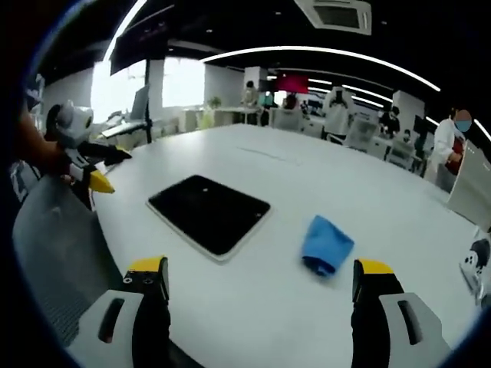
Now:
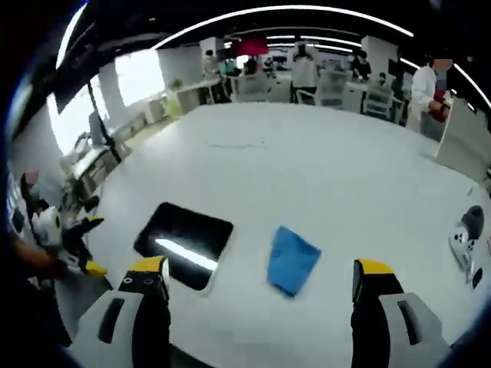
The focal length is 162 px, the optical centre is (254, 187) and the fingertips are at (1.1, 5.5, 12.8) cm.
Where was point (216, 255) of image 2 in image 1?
[247, 227]
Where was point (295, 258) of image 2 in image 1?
[331, 243]
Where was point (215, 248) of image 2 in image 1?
[246, 221]
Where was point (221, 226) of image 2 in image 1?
[257, 204]
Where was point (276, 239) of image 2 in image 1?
[313, 224]
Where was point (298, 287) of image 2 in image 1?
[335, 267]
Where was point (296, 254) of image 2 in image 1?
[332, 239]
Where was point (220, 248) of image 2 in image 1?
[253, 221]
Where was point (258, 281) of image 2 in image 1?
[289, 258]
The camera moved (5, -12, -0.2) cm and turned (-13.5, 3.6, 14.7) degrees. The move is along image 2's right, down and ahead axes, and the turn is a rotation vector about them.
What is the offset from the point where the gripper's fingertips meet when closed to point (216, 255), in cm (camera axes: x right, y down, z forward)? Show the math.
In image 1: (247, 227)
Lens distortion: too large to triangulate
Depth ~ 27.6 cm
Right of the camera ~ -7.0 cm
Down from the camera ~ 12.6 cm
Offset = (right, down, depth) - fingertips = (-7.0, 12.6, 27.6) - (1.1, 5.5, 12.8) = (-8.1, 7.1, 14.8) cm
Between the fingers? no
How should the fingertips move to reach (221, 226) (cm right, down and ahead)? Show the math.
In image 1: (257, 204)
Lens distortion: small
Without the rotation = (257, 204) rotated by (13.5, -3.6, -14.7) degrees = (246, 166)
Shift in y = 166 - 226 = -60 px
Pixels from centre = 166 - 187 = -21 px
Depth = (focal length * move down - pixels from centre * move ahead) / shift = (162 * (-12) - (-21) * (-0.2)) / (-60) = (-1944 - 4.2) / (-60) = -1948.2 / (-60) = 32.5 cm
Right of the camera ~ -6.8 cm
Down from the camera ~ 8.0 cm
Offset = (right, down, depth) - fingertips = (-6.8, 8.0, 32.5) - (1.1, 5.5, 12.8) = (-7.9, 2.5, 19.7) cm
Between the fingers? no
